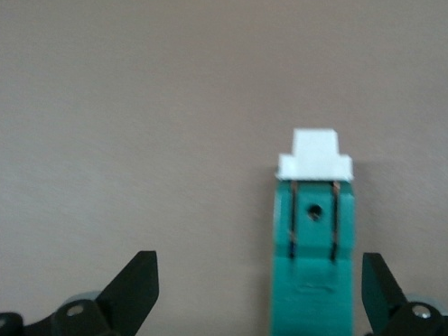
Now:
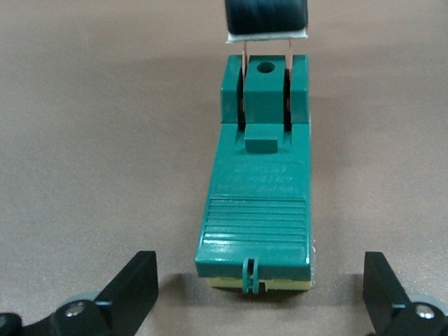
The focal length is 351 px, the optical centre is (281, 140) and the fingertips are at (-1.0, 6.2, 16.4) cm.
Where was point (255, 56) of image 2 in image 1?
[303, 182]
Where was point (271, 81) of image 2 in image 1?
[319, 232]
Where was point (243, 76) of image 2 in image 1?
[293, 209]
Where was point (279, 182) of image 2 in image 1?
[327, 326]
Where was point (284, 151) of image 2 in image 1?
[330, 291]
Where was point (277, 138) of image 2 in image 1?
[324, 274]
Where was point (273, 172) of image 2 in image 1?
[322, 314]
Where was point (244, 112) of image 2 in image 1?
[294, 244]
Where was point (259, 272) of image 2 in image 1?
out of view
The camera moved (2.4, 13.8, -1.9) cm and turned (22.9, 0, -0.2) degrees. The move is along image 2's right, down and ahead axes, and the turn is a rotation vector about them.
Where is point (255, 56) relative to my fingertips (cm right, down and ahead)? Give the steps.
In image 1: (303, 182)
Lens distortion: small
With the camera's turn undone = (303, 182) rotated by (-22.9, 0, 0.2) degrees = (306, 340)
Parallax in y = 340 - 56 = 284 px
Pixels from centre = 340 - 140 = 200 px
Depth = (focal length · move down - pixels from centre · move ahead) / parallax = (351 · 13.8 - 200 · (-1.9)) / 284 = (4843.8 - (-380)) / 284 = 5223.8 / 284 = 18.4 cm
Right of the camera = (x - centre x) · depth / focal length = (255 - 281) · 18.4 / 351 = -1.4 cm
Down from the camera = (y - centre y) · depth / focal length = (56 - 140) · 18.4 / 351 = -4.4 cm
Offset = (right, down, depth) - fingertips = (-1.4, -4.4, 18.4) - (-1.0, 6.2, 16.4) = (-0.4, -10.6, 2.0) cm
Between the fingers? no
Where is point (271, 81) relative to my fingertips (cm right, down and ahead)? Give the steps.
In image 1: (319, 232)
Lens distortion: small
With the camera's turn undone = (319, 232) rotated by (-22.9, 0, 0.2) degrees = (327, 410)
Parallax in y = 410 - 81 = 329 px
Pixels from centre = 410 - 140 = 270 px
Depth = (focal length · move down - pixels from centre · move ahead) / parallax = (351 · 13.8 - 270 · (-1.9)) / 329 = (4843.8 - (-513)) / 329 = 5356.8 / 329 = 16.3 cm
Right of the camera = (x - centre x) · depth / focal length = (271 - 281) · 16.3 / 351 = -0.5 cm
Down from the camera = (y - centre y) · depth / focal length = (81 - 140) · 16.3 / 351 = -2.7 cm
Offset = (right, down, depth) - fingertips = (-0.5, -2.7, 16.3) - (-1.0, 6.2, 16.4) = (0.5, -8.9, -0.1) cm
Between the fingers? no
